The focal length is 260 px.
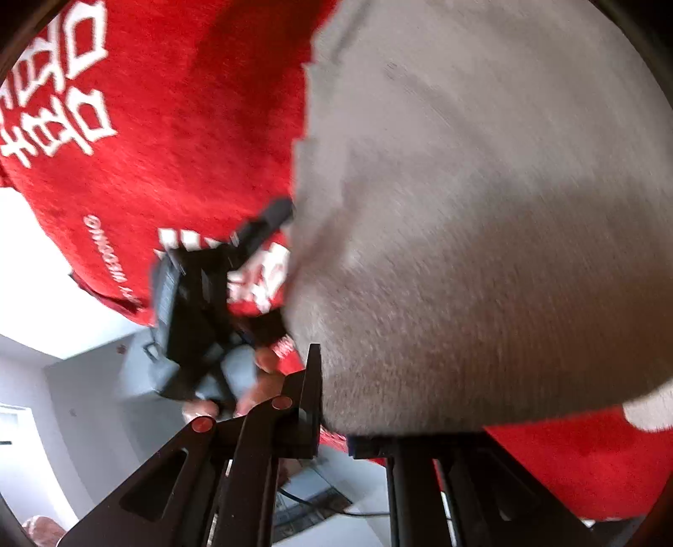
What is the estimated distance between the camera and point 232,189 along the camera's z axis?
1.040ft

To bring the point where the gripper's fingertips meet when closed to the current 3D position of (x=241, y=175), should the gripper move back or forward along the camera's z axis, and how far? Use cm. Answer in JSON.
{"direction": "forward", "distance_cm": 16.6}

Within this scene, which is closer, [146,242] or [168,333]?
[168,333]

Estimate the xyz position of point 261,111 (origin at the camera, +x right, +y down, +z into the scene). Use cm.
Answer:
(-7.1, -17.9, 21.5)

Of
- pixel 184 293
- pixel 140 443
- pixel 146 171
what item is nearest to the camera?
pixel 184 293

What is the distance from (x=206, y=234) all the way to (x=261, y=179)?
174 millimetres

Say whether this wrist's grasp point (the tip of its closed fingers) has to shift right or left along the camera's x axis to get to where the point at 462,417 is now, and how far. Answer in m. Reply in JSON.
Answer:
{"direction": "right", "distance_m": 0.037}

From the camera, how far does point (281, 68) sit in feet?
0.568

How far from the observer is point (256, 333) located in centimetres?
22.4

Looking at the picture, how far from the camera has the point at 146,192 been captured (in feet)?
0.932

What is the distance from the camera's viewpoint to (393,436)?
0.065 m

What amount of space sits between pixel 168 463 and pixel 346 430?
59 mm

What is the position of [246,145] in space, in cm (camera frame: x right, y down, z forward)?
(-9.6, -15.9, 25.2)

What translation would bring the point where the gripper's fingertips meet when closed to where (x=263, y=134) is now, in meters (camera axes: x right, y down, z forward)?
(-0.076, -0.204, 0.115)

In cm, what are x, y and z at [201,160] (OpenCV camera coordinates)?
(-15.2, -14.7, 25.1)

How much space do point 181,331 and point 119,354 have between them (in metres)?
2.885

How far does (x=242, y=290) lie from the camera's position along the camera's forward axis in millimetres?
653

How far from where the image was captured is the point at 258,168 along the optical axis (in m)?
0.291

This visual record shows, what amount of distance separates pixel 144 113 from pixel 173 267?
190mm

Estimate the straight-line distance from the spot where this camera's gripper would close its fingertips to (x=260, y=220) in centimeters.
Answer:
9.7

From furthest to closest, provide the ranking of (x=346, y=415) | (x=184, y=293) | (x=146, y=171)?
(x=146, y=171) → (x=184, y=293) → (x=346, y=415)

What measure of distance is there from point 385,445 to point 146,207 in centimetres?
43.8

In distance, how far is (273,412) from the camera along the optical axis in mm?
74

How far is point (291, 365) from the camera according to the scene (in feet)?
1.607

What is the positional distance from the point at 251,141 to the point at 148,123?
123 millimetres

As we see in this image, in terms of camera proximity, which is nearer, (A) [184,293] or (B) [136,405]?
(A) [184,293]
